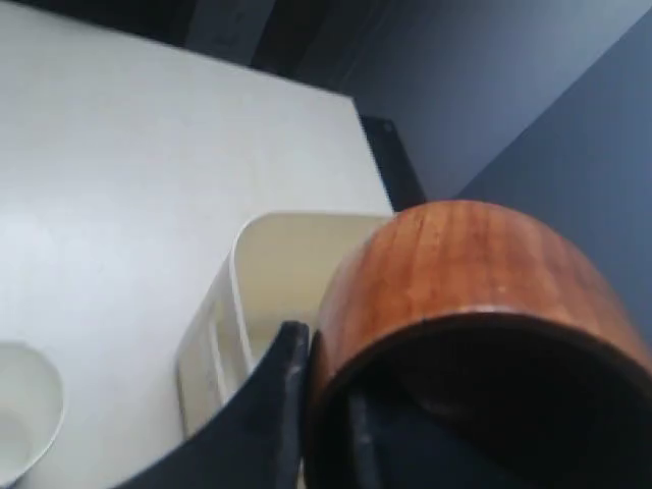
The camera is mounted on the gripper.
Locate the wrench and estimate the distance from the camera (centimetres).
wrench not found

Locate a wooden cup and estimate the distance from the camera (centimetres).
(x=469, y=295), 8.0 cm

